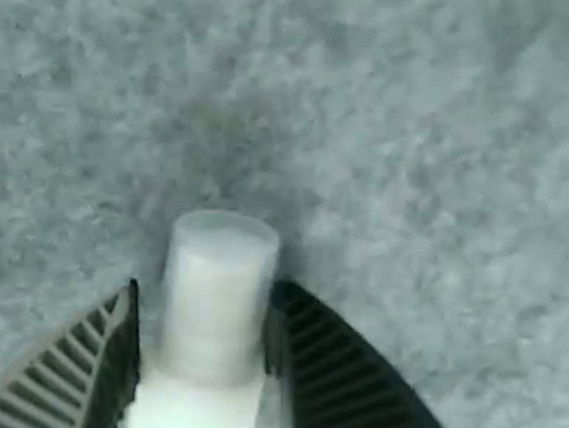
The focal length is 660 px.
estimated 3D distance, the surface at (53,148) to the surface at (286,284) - 1.8 inches
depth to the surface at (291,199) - 4.4 inches
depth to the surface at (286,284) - 4.6 inches
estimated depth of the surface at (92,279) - 4.5 inches
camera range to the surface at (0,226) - 4.3 inches
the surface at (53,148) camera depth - 4.2 inches
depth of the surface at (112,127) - 4.1 inches
